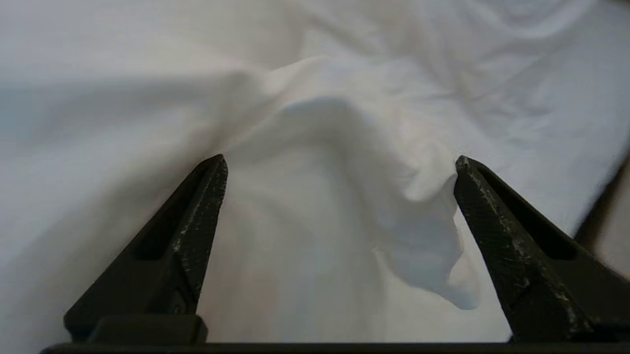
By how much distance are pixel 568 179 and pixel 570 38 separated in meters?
0.204

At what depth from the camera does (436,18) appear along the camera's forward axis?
0.406 m

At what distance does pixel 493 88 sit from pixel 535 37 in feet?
0.275

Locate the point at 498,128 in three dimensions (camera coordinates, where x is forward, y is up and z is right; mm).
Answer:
(416, 67, 237)

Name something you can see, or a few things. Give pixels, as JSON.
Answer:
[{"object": "duvet", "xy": [344, 147]}]

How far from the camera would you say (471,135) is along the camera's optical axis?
0.407 metres

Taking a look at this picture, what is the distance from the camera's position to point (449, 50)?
40.5 centimetres

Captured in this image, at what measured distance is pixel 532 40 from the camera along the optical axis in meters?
0.412

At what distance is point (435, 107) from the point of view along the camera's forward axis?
40.2 centimetres

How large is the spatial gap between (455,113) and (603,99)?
0.876 feet

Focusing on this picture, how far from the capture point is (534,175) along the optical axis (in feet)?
1.360

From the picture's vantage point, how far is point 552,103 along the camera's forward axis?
44.3 centimetres

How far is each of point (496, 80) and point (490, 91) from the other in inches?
0.61

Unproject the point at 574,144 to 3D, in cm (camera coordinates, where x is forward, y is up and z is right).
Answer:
(44.3, 4.9, 35.9)

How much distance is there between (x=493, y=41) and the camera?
0.405 meters
